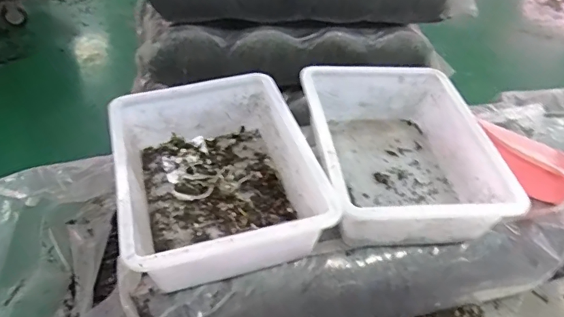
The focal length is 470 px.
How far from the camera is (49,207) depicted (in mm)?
1189

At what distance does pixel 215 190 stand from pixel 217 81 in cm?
20.3

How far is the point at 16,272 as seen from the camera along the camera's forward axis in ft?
3.62

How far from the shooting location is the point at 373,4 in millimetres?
1300

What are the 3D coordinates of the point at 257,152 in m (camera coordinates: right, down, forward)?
(-0.044, -0.012, 0.854)

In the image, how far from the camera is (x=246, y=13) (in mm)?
1323

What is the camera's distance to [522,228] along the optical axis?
787mm

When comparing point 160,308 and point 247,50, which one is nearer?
point 160,308

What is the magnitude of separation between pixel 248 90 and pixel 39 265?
2.330 feet

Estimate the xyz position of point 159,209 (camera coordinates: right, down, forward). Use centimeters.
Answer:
(-19.8, 8.2, 75.2)

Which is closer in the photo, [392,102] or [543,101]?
[392,102]

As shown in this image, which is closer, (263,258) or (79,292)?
(263,258)

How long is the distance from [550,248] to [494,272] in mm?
106

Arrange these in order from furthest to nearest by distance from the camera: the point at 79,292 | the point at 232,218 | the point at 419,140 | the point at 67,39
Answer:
1. the point at 67,39
2. the point at 79,292
3. the point at 419,140
4. the point at 232,218

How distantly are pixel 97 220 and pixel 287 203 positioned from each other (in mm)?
672

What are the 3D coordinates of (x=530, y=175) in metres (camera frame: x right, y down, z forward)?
(0.448, 0.031, 0.842)

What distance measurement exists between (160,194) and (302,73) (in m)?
0.34

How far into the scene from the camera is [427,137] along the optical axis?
91.6cm

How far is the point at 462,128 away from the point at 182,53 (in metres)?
0.75

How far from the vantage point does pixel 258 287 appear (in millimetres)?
670

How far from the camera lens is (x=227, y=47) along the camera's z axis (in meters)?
1.27

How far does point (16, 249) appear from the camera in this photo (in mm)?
1165

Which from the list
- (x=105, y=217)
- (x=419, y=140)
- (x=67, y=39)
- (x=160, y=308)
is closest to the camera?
(x=160, y=308)
